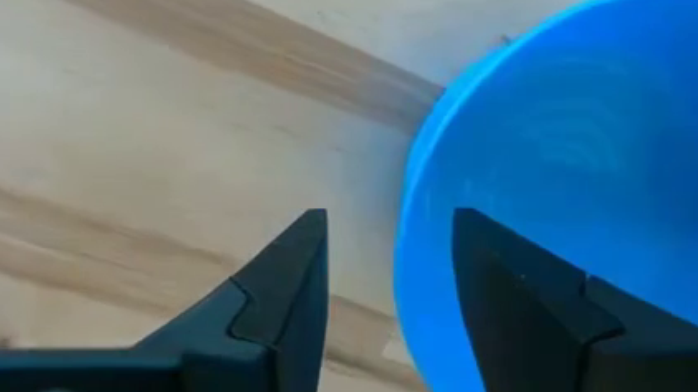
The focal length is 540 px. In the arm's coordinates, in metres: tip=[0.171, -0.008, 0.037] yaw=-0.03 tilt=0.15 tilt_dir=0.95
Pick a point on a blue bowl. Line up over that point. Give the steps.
Blue bowl: pixel (654, 134)
Spot straight below the gripper: (373, 166)
Offset right in the picture ≈ 0.084 m
Offset up in the picture ≈ 0.010 m
Picture right, in the arm's axes = (cos(yaw), sin(yaw)) = (cos(-0.03), sin(-0.03)) = (1.000, -0.030)
Picture up, in the arm's axes = (-sin(yaw), cos(yaw)) = (0.030, 1.000)
Move = offset right × picture right + offset up × picture up = 0.084 × (1.000, -0.030) + 0.010 × (0.030, 1.000) = (0.084, 0.007) m
New position = tip + move = (0.171, -0.008) + (0.084, 0.007) = (0.255, -0.001) m
Distance to move = √(0.084² + 0.007²) = 0.084 m
Already lined up (within 0.02 m)? 0.084 ≥ 0.02, so no
